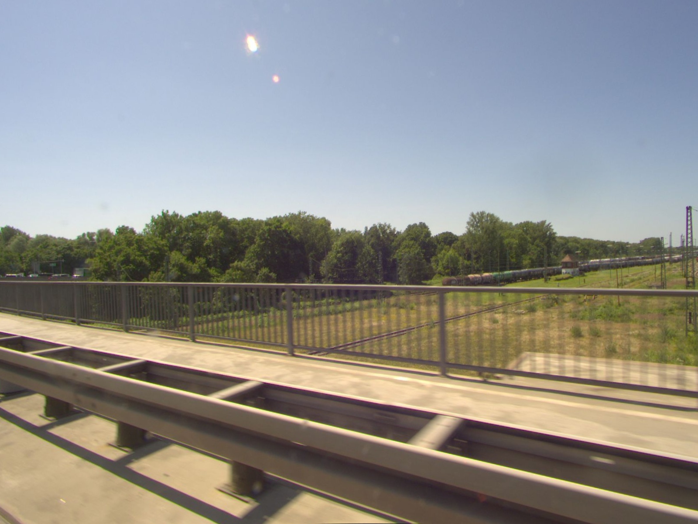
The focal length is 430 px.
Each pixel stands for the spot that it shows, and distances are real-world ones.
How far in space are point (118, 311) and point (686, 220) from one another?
54.4 m

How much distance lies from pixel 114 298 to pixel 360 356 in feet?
117

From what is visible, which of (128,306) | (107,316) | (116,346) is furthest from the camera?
(107,316)

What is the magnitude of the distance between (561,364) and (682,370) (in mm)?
8757

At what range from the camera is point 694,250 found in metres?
44.2

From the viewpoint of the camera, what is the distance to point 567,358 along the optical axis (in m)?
39.2

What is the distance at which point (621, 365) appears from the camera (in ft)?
108

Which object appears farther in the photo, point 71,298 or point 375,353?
point 375,353

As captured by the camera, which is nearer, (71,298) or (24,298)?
(71,298)

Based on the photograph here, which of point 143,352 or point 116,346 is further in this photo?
point 116,346

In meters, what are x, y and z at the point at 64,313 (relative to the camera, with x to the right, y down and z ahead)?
(-7.12, 1.25, 11.04)

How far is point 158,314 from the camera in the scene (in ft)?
26.9

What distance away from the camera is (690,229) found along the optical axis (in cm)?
4433

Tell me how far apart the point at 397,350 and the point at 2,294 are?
3563 centimetres

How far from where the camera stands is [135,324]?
8.73 metres

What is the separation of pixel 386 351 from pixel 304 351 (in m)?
9.65

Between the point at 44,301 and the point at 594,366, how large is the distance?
131 ft

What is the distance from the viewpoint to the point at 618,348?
42839 millimetres

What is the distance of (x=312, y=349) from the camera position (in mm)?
48994

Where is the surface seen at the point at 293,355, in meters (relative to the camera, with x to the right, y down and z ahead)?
(-5.99, 9.77, 46.85)

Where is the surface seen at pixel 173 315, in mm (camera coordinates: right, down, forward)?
(-3157, 922, 7886)

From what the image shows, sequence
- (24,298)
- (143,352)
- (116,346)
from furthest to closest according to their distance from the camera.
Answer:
1. (24,298)
2. (116,346)
3. (143,352)

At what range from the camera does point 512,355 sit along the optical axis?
4134 centimetres
